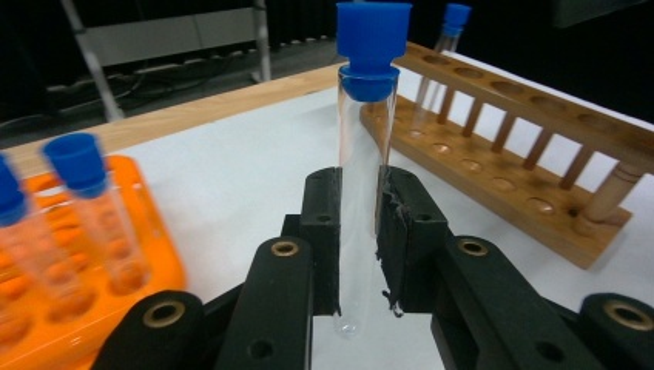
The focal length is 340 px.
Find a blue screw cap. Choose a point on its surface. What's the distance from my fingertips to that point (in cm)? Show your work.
Where the fingertips would meet: at (355, 207), depth ≈ 11.4 cm
Blue screw cap: at (374, 22), depth ≈ 5.9 cm
Forward = object depth - fingertip depth = 5.9 - 11.4 = -5.5 cm
Right of the fingertips ≈ -0.1 cm
Down from the fingertips ≈ -3.6 cm
Distance = √(forward² + right² + down²) = √((-5.5)² + (-0.1)² + (-3.6)²) = 6.6 cm
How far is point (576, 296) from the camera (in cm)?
20.6
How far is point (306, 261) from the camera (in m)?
0.068
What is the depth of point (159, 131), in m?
0.366
